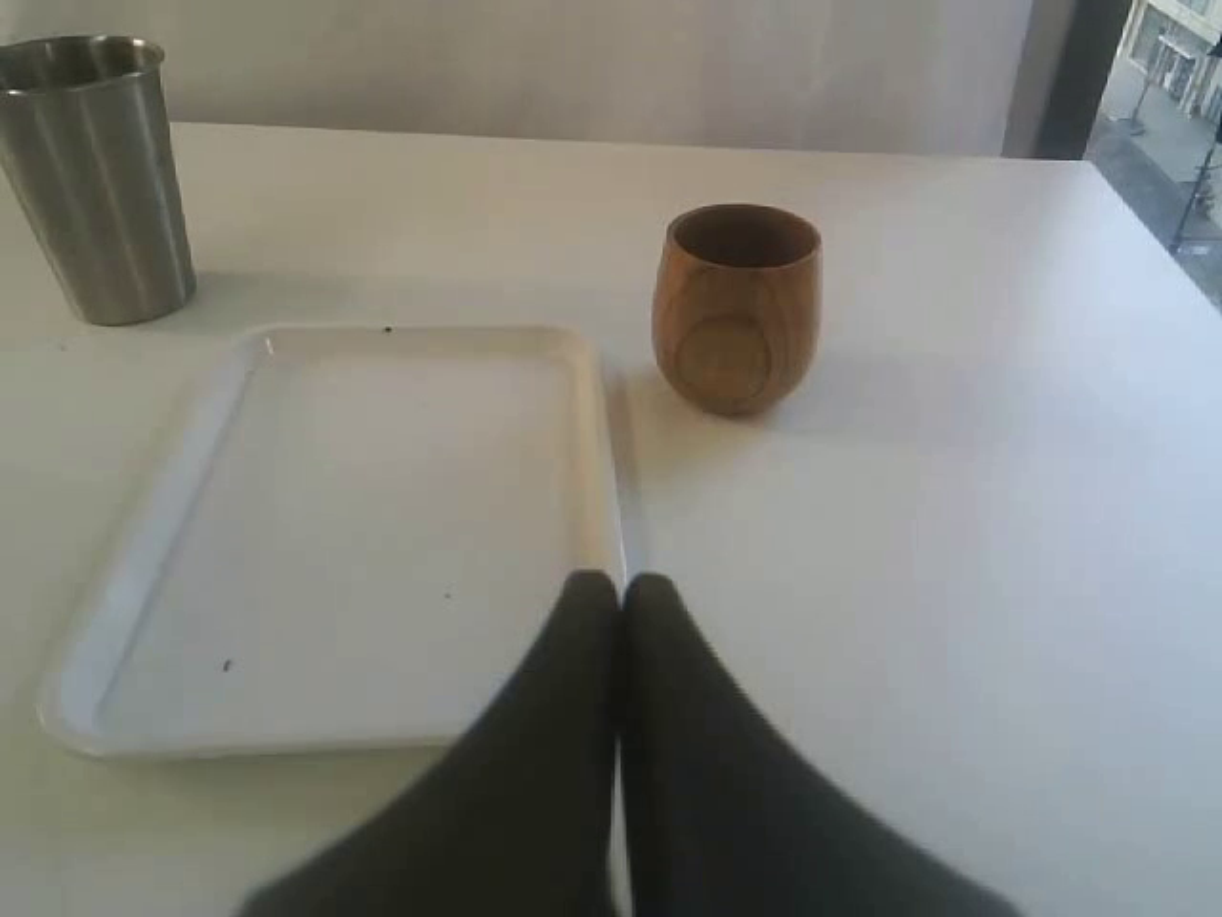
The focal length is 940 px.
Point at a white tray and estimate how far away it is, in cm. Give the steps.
Pixel: (371, 507)
Opposite edges: (117, 542), (619, 542)
Span in the image = 619 - 117 = 502 px
Actual span ≈ 19.2 cm
Depth = focal length · actual span / span in the image = 940 · 19.2 / 502 = 36.0 cm
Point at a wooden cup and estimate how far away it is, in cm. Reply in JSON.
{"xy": [736, 300], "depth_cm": 41.0}
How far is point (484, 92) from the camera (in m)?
0.751
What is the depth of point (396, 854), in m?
0.061
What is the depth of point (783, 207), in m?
0.662
